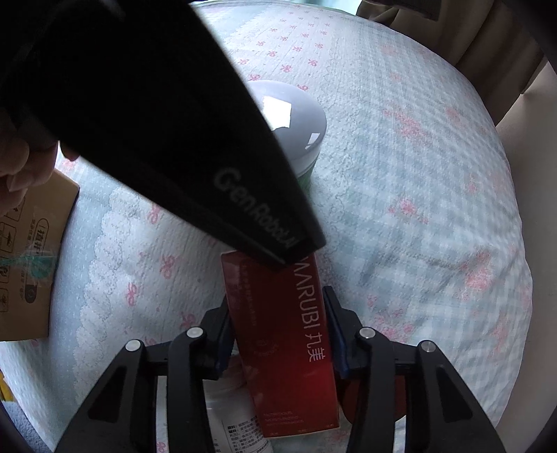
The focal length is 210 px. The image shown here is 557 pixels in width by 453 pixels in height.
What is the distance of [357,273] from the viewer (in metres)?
0.13

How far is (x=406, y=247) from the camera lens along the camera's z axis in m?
0.13

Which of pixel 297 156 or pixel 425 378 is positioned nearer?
pixel 425 378

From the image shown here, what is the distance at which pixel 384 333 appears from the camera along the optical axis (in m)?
0.12

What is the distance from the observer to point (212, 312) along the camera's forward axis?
0.299 ft

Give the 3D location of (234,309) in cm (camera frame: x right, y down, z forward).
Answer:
(-1.9, 3.0, 8.6)

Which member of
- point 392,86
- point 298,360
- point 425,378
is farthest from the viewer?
point 392,86

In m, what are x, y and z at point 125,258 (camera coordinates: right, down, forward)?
(-0.111, 0.014, 0.126)

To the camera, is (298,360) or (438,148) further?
(438,148)

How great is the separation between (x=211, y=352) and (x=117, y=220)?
0.13 metres

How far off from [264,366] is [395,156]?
0.17m

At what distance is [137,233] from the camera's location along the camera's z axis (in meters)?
0.13

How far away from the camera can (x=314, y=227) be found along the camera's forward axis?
64 millimetres

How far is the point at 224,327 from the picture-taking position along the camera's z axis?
0.08 metres

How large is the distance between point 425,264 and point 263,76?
0.719 ft

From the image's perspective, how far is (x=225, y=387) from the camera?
83mm

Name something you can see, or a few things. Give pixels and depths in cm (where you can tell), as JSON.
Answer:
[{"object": "cardboard box", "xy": [32, 251]}, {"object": "pale wall", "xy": [533, 146]}, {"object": "white bottle", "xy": [233, 417], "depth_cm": 7.4}, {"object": "red MARUBI box", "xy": [282, 335], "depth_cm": 8.3}, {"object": "brown curtain", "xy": [487, 38]}]

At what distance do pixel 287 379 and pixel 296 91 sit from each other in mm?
147
